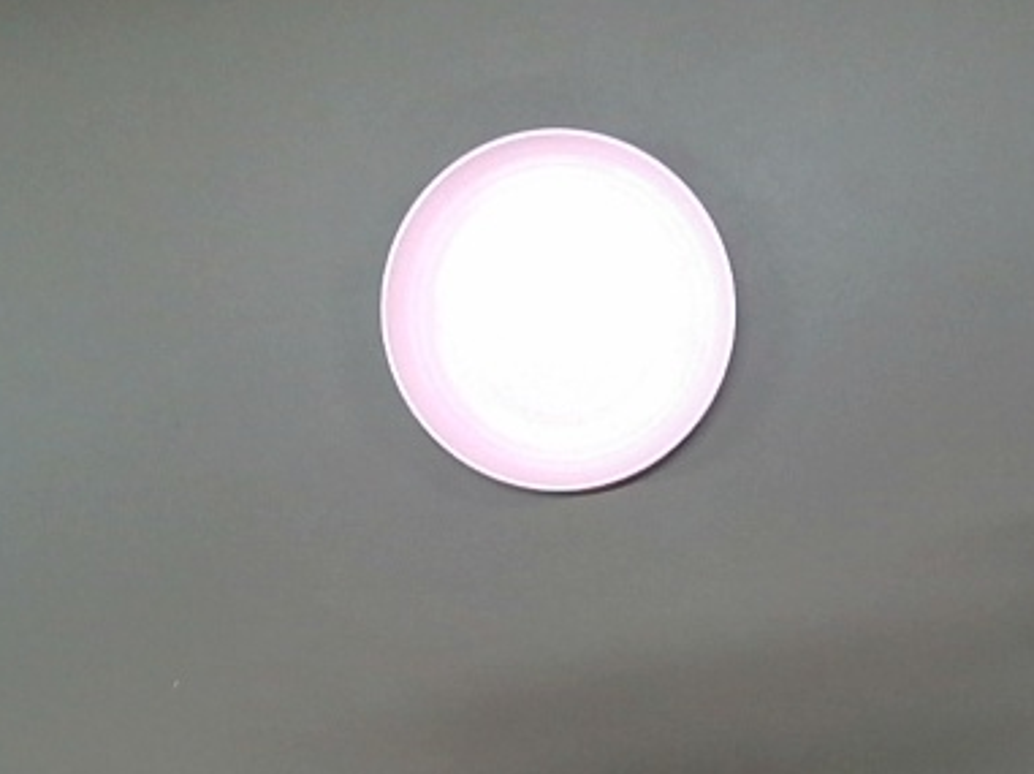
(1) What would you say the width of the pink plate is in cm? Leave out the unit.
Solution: 19.7
